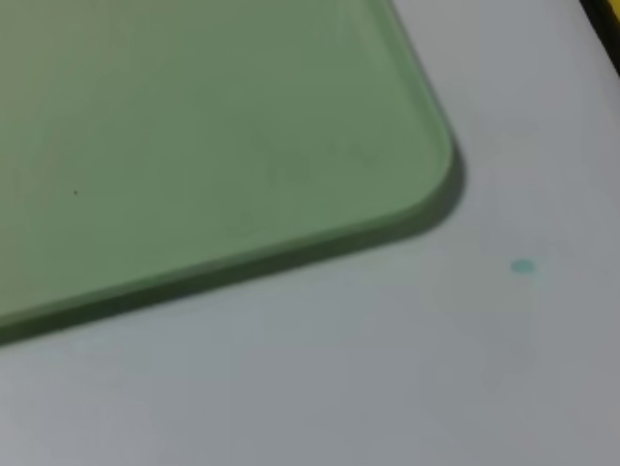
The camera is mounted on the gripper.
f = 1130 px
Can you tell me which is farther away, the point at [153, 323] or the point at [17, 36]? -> That's the point at [17, 36].
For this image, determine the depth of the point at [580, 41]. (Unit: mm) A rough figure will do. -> Depth: 486 mm.
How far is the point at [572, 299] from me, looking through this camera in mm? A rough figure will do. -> It's 420 mm away.
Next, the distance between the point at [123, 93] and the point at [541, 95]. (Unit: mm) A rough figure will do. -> roughly 175 mm
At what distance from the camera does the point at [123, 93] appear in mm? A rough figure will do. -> Roughly 478 mm.
